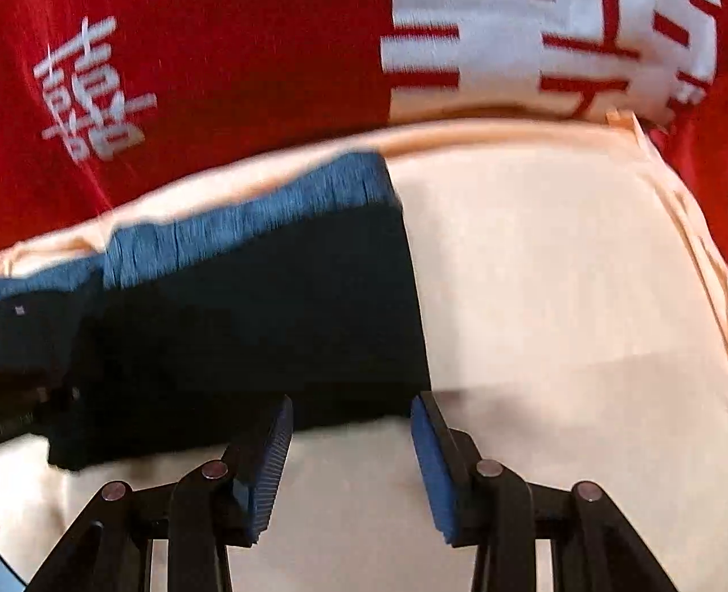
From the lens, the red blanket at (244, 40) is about nineteen centimetres away.
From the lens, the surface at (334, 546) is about seventeen centimetres away.
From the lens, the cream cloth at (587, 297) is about twenty centimetres away.
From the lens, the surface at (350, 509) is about eighteen centimetres away.
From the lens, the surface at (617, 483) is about fifteen centimetres away.
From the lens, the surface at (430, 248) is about twenty-three centimetres away.
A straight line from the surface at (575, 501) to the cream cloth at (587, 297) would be seventeen centimetres long.
